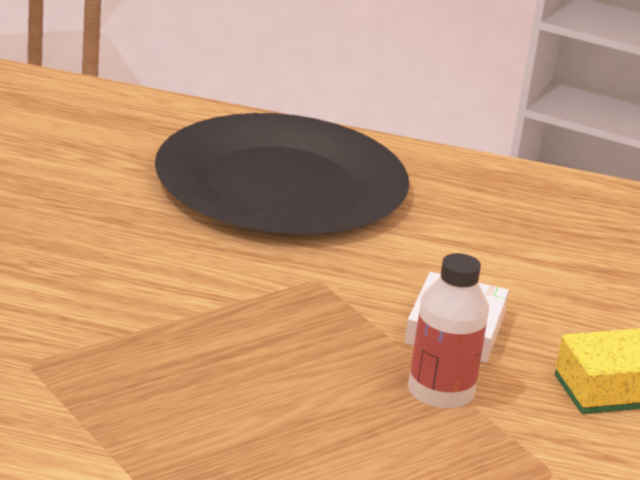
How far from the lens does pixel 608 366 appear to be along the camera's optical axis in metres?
1.417

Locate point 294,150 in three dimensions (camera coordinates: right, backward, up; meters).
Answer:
(-0.025, -1.766, 0.088)

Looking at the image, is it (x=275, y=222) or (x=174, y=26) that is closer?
(x=275, y=222)

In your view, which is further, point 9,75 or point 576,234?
point 9,75

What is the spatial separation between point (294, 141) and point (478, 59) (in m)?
2.201

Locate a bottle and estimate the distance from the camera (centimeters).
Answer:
[450, 335], 138.1 centimeters

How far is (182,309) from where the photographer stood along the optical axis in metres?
1.502

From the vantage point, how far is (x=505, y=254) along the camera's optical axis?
1.637 metres

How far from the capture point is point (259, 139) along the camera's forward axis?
1773 mm

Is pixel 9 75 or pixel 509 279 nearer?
pixel 509 279

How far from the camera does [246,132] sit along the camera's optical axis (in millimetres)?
1776

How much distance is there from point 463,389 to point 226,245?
29.6 cm

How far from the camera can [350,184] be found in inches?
67.58

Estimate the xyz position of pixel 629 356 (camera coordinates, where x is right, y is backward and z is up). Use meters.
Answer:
(0.248, -1.433, -0.093)

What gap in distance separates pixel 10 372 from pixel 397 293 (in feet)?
1.157

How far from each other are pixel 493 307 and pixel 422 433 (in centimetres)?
16.8

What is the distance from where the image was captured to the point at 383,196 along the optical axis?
1685 mm

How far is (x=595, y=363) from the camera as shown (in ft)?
4.657
